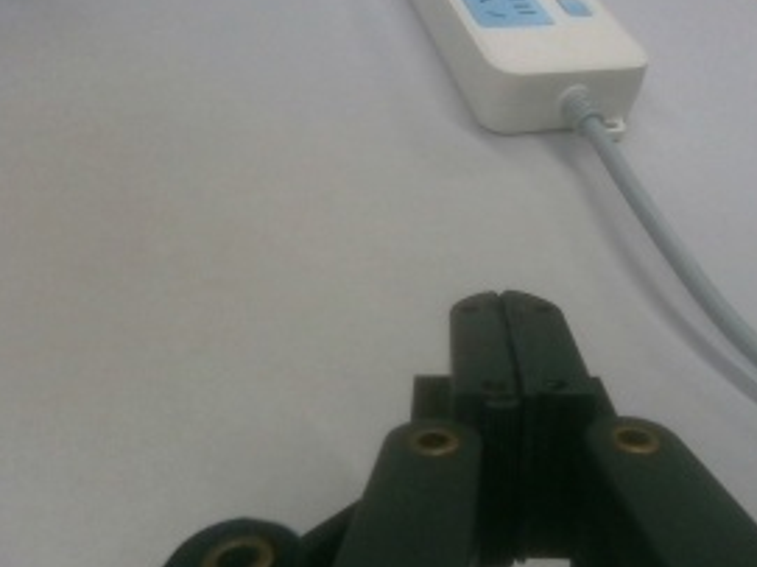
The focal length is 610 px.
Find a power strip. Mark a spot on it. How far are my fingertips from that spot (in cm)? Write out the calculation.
Where the fingertips would meet: at (493, 336), depth: about 11.2 cm
Power strip: at (532, 40), depth: about 24.3 cm
Forward = object depth - fingertip depth = 24.3 - 11.2 = 13.1 cm
Right of the fingertips: about 2.6 cm
Down from the fingertips: about -11.1 cm
Straight-line distance = sqrt(forward^2 + right^2 + down^2) = sqrt(13.1^2 + 2.6^2 + (-11.1)^2) = 17.4 cm
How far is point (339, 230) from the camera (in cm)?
20.7
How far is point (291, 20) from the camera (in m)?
0.288
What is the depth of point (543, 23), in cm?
25.2
